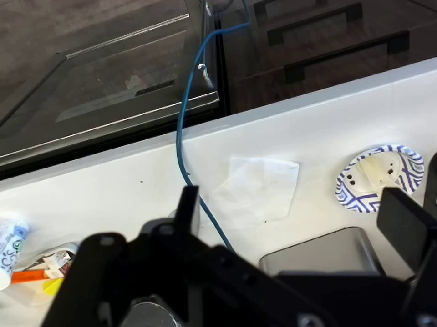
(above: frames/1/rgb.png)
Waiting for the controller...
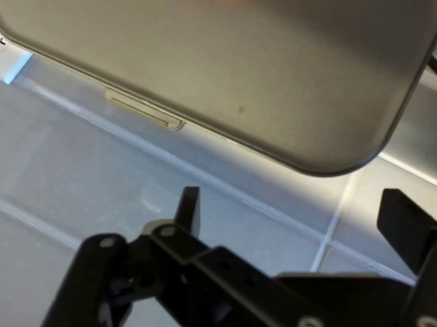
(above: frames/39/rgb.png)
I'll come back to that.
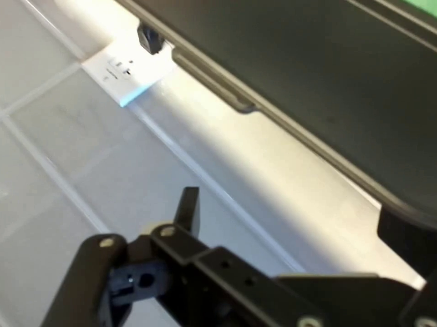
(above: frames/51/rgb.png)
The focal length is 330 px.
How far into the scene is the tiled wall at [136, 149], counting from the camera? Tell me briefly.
It's about 0.337 meters away.
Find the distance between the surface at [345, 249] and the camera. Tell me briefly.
0.311 meters.
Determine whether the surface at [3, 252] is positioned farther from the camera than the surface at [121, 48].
no
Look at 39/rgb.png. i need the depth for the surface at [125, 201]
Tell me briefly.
I'd estimate 0.295 meters.
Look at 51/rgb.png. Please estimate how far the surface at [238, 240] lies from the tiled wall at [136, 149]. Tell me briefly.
approx 0.135 meters
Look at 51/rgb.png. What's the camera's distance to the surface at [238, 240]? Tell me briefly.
Approximately 0.310 meters.
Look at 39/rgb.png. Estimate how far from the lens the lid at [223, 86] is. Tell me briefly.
0.166 meters or so.
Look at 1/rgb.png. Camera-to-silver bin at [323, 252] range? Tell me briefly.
I'd estimate 0.683 meters.
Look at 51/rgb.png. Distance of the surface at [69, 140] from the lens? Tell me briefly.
Approximately 0.339 meters.
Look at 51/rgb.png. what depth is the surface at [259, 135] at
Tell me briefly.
It's about 0.348 meters away.
